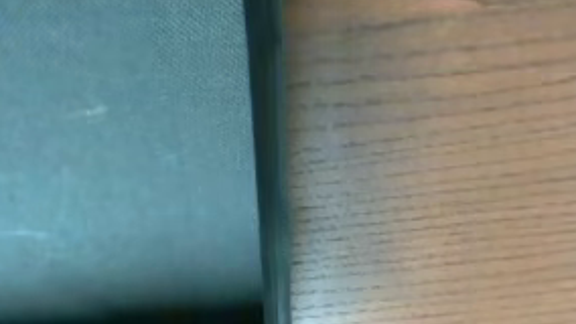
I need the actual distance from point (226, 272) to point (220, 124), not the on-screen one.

Approximately 0.047 metres.

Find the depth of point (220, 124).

Approximately 0.146 metres.

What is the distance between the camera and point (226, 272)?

Approximately 0.174 metres.

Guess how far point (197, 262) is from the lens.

Approximately 0.171 metres.

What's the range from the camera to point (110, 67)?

Approximately 0.135 metres.

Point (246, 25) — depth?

Approximately 0.132 metres.

